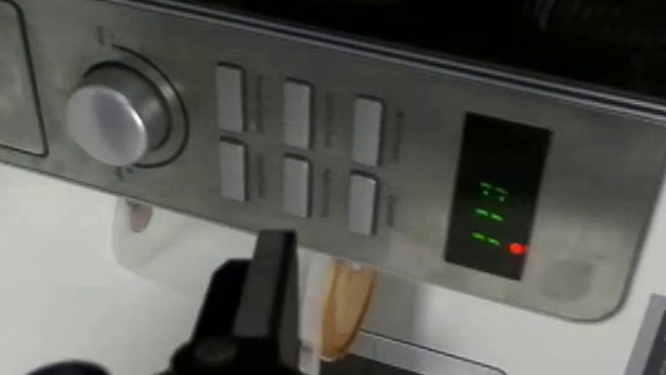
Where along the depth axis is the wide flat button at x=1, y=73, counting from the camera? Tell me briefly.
I'd say 0.309 metres.

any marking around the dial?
Yes, a dark curved line runs around part of it.

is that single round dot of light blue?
No, the round dot of light is red.

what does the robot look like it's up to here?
It seems to be reaching toward an appliance's controls, though the exact task isn't clear.

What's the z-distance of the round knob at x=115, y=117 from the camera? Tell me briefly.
0.286 metres.

